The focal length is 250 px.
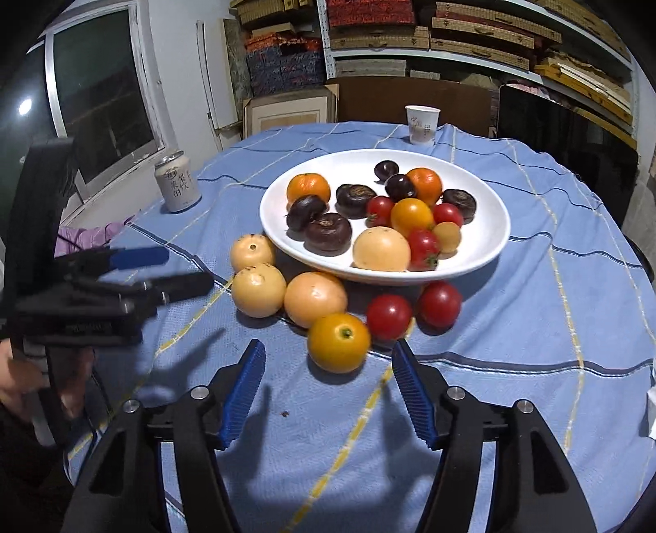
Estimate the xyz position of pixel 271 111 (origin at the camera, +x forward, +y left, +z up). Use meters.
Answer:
(1.269, 0.357, 1.028)

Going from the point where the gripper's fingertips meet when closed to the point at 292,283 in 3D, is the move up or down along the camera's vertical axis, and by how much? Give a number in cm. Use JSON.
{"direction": "up", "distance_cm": 3.4}

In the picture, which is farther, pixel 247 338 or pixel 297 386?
pixel 247 338

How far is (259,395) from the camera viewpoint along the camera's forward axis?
5.66 inches

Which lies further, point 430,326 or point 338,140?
point 338,140

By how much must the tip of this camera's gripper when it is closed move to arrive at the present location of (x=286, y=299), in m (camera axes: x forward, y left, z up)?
(0.042, 0.031, 0.023)

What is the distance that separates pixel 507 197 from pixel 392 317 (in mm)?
296

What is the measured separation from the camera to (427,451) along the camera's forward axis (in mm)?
108

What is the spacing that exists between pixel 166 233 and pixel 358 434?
34.9 cm

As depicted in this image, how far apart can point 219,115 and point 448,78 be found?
4.480 feet

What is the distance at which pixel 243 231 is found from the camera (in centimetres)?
27.5

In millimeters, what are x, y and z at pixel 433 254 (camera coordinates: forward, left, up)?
(177, -77, 18)

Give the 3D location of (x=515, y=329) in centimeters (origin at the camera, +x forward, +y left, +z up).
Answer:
(15.2, -14.2, -3.8)

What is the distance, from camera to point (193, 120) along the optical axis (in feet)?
3.616

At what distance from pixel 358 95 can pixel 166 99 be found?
106.0cm

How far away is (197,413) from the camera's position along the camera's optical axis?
0.063 m

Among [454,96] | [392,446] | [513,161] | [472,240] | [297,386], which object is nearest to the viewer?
[392,446]

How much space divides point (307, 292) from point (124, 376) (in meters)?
0.178

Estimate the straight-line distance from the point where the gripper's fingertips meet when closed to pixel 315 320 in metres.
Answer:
0.037

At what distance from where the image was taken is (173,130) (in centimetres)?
102.0

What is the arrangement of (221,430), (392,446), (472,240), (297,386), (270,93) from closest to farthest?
(221,430)
(392,446)
(297,386)
(472,240)
(270,93)

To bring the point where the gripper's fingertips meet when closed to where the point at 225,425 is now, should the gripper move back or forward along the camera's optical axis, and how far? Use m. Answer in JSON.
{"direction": "back", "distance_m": 0.066}

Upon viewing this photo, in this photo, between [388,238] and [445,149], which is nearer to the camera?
[388,238]

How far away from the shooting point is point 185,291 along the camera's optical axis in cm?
12.8

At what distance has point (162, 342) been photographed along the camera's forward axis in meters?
0.175

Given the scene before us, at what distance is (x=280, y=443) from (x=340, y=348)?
6.6 centimetres

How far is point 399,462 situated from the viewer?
4.17 inches
